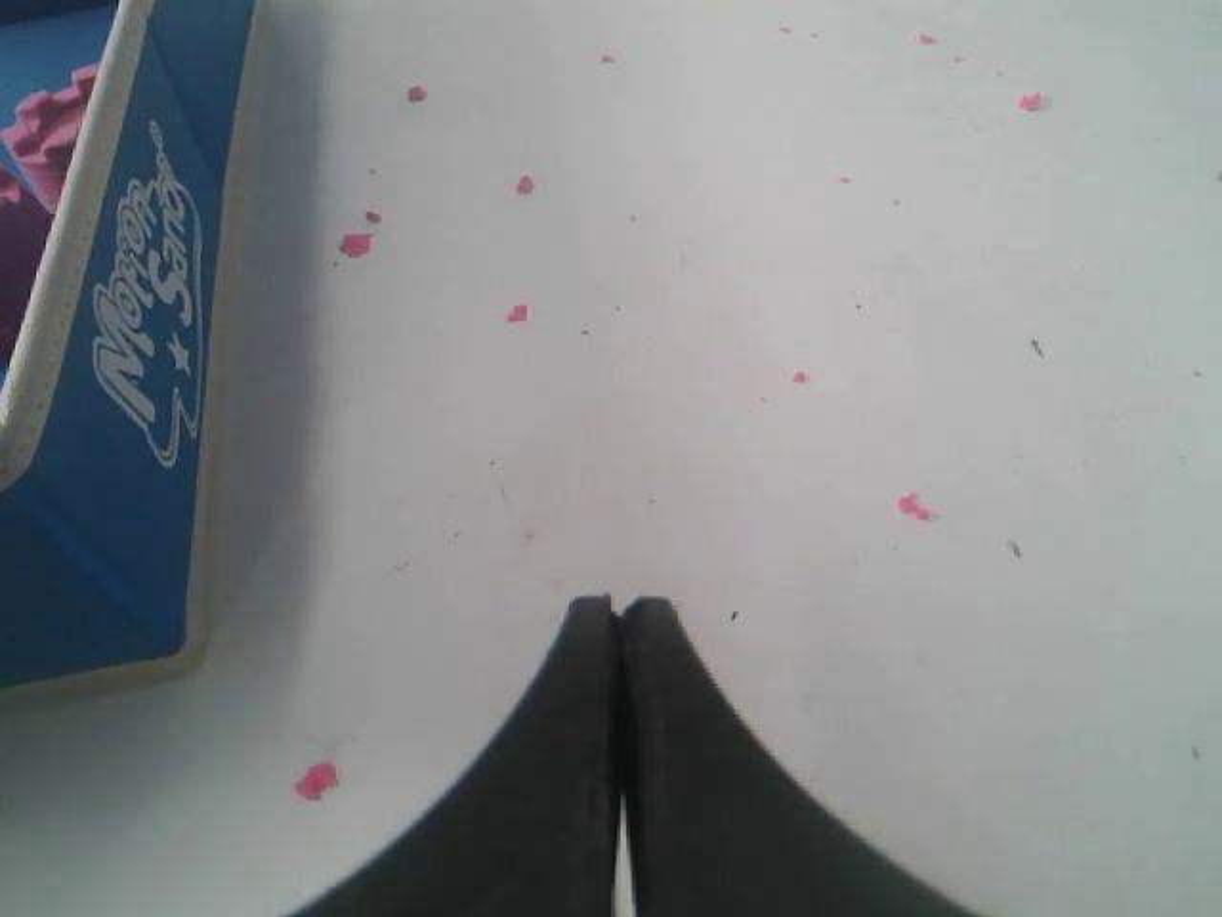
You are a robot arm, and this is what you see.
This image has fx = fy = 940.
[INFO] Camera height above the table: 21.8 centimeters
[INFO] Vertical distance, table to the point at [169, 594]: 1.8 centimeters
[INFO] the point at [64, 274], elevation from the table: 8.4 centimeters
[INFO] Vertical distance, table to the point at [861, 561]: 0.0 centimeters
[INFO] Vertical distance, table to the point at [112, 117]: 8.4 centimeters
